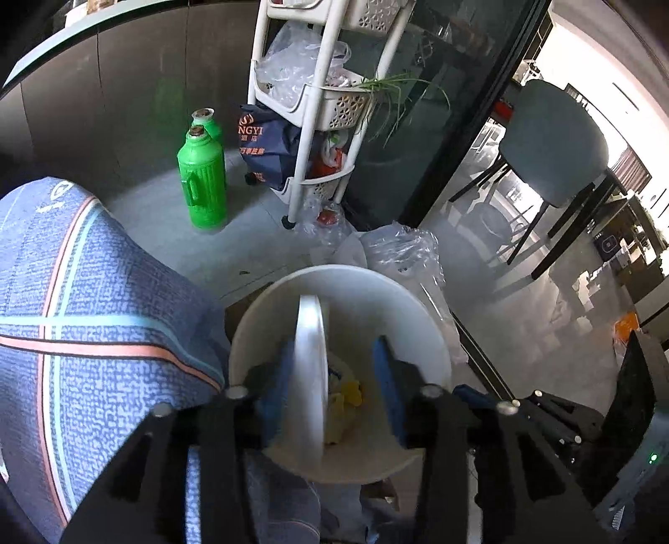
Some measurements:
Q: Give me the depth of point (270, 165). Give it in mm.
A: 698 mm
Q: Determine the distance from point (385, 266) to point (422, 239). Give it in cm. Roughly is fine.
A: 14 cm
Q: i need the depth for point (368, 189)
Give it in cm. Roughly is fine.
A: 82 cm
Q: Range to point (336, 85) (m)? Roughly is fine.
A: 0.56 m
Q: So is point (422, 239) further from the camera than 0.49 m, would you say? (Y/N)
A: Y
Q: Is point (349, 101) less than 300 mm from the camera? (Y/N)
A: N
